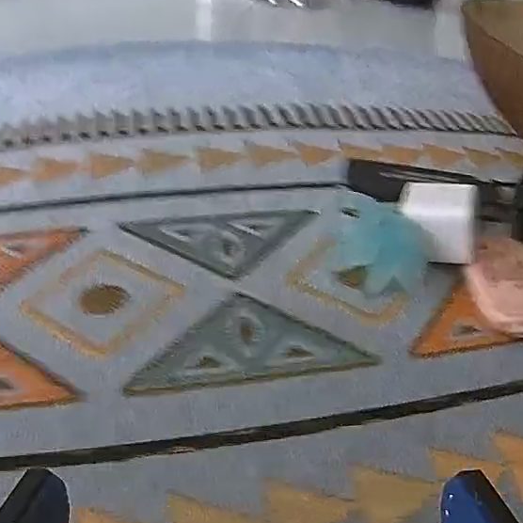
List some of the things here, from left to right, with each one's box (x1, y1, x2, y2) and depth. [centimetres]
- light blue spiky toy: [329, 195, 428, 297], 21.3 cm
- white cube: [399, 182, 478, 265], 21.2 cm

